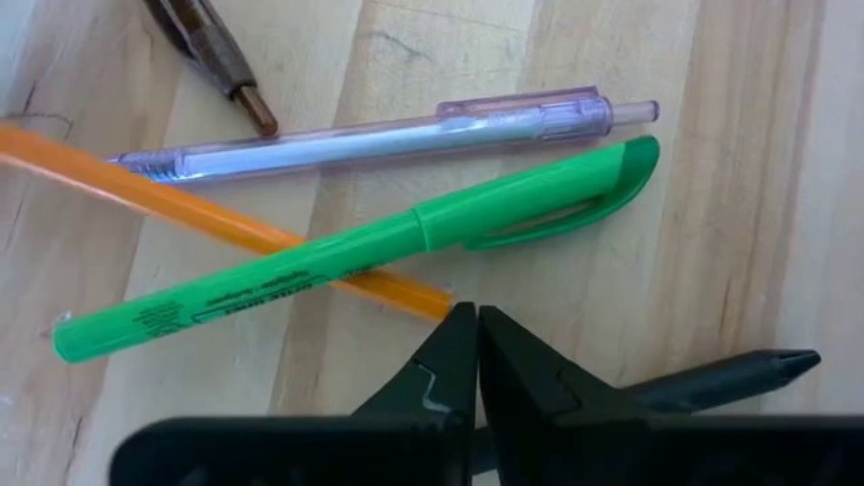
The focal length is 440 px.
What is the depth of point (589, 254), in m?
0.120
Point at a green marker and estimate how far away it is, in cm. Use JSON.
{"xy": [604, 176], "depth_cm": 11.0}
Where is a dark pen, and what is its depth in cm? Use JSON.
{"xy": [186, 33], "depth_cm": 11.5}
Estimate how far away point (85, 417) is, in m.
0.121
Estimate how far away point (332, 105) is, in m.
0.122
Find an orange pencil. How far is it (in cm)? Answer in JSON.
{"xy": [31, 153], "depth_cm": 11.2}
